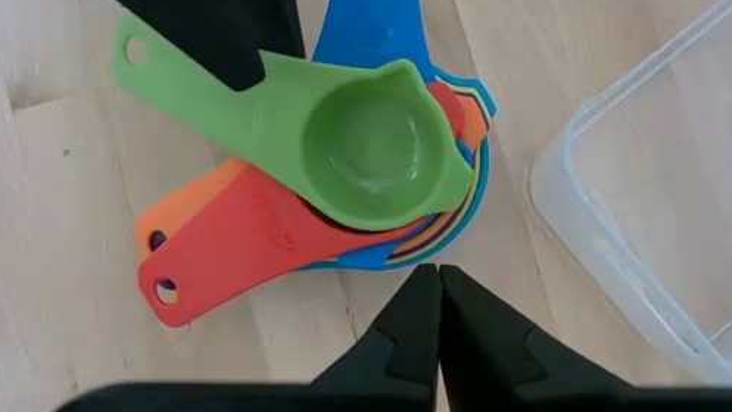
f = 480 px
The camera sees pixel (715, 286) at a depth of 224 millimeters.
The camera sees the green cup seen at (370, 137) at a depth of 145 millimeters.
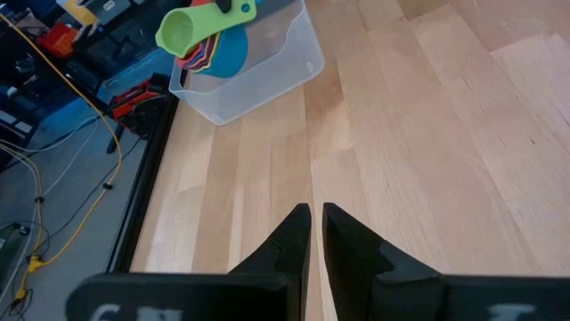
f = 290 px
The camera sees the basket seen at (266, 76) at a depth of 363 millimeters.
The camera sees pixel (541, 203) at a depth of 188 millimeters.
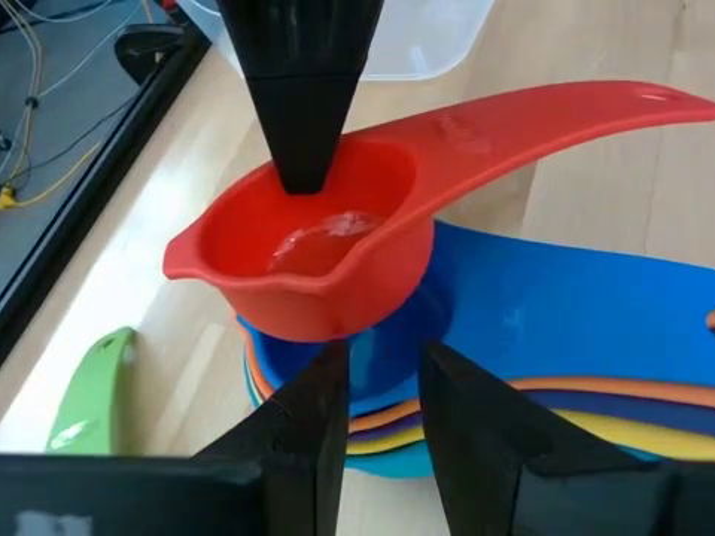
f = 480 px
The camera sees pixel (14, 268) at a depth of 317 millimeters.
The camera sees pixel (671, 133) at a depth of 205 millimeters.
